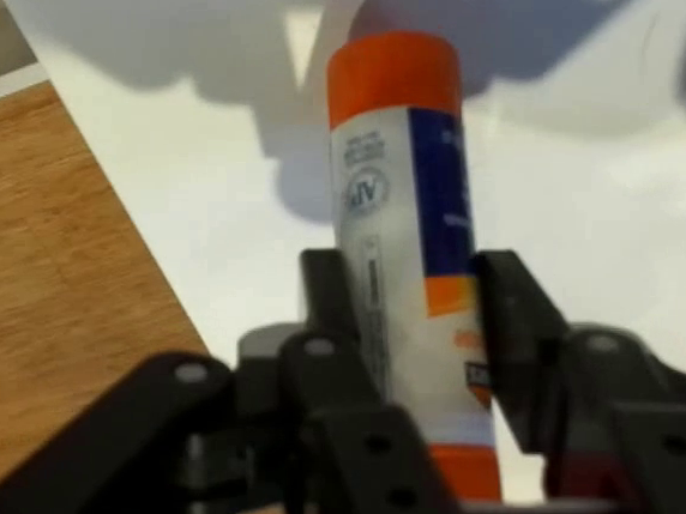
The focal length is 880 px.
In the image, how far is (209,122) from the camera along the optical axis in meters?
0.206

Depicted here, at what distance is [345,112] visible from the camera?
0.177 m

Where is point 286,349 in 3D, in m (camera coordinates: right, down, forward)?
(-0.008, 0.013, 0.128)

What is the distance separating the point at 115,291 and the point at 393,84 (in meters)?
1.073

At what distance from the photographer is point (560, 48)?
0.668ft

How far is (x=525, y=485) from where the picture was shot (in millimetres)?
307

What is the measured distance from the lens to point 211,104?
20.3cm

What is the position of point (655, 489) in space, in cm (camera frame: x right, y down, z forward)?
(3.1, 2.3, 9.4)

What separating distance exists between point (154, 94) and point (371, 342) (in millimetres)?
83

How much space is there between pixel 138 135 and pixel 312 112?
0.042 metres

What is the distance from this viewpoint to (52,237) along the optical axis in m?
1.116

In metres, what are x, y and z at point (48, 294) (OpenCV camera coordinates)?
(-0.405, 0.052, 1.177)

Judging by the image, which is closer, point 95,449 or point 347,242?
point 95,449

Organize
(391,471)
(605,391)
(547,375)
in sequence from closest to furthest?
(391,471), (605,391), (547,375)

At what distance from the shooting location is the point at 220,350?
25.4cm

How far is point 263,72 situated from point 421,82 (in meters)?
0.043

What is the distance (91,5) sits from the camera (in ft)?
0.605

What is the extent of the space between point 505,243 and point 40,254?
996mm

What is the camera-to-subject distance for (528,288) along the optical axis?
0.503 ft

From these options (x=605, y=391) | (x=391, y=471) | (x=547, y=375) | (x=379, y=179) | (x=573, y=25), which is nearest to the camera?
(x=391, y=471)

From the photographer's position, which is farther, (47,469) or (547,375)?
(547,375)

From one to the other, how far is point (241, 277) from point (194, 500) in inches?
4.76

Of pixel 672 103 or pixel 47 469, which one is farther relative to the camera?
pixel 672 103
